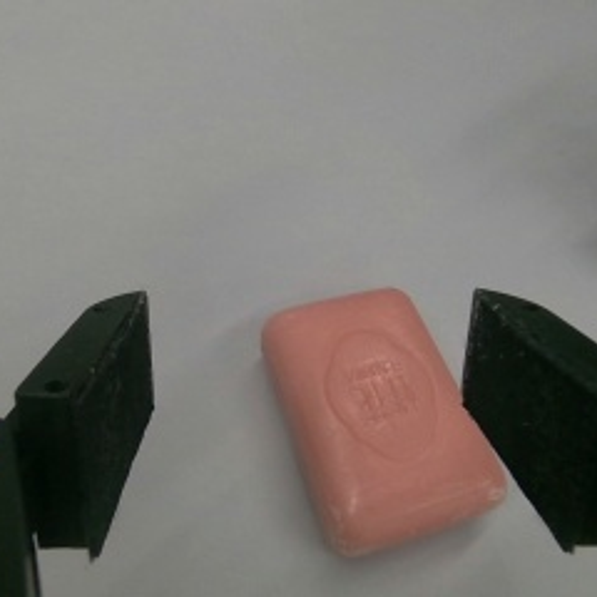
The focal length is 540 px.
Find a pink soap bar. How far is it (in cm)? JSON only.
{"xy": [401, 468], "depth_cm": 14.8}
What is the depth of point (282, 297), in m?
0.211
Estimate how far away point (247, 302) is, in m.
0.209
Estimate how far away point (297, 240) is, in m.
0.228
